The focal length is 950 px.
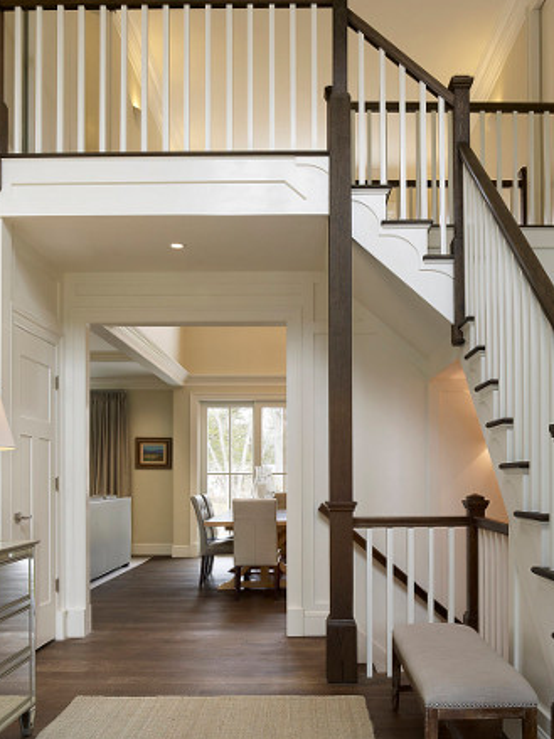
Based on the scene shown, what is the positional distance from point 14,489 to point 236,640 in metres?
1.87

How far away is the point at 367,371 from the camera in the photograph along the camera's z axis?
6.82 meters

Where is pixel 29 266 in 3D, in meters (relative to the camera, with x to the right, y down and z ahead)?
(-1.48, -0.62, 5.83)

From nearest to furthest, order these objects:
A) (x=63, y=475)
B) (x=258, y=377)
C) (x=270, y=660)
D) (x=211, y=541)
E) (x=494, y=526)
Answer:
(x=494, y=526)
(x=270, y=660)
(x=63, y=475)
(x=211, y=541)
(x=258, y=377)

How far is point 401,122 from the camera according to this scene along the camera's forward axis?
4903 millimetres

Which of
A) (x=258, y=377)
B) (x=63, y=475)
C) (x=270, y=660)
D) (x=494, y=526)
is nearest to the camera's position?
(x=494, y=526)

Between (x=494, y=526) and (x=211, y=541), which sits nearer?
(x=494, y=526)

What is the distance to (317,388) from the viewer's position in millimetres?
6640

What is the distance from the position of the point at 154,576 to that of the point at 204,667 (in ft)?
17.8

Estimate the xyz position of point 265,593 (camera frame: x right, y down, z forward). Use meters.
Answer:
(-0.10, 2.11, 9.18)

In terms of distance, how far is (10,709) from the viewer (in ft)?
12.6

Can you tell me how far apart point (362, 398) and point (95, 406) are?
7.60 m

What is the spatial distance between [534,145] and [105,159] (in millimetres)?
2831

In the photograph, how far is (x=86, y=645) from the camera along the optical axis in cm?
620

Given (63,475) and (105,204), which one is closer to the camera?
(105,204)

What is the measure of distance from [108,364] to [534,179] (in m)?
6.32

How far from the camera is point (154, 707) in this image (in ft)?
14.5

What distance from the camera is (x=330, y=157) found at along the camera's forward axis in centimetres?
500

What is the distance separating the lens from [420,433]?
22.4ft

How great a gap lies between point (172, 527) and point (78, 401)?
704 cm

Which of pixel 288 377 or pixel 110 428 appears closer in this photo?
pixel 288 377

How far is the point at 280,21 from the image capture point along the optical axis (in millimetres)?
8305

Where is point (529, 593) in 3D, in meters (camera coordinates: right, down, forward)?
(0.91, 0.81, 3.43)
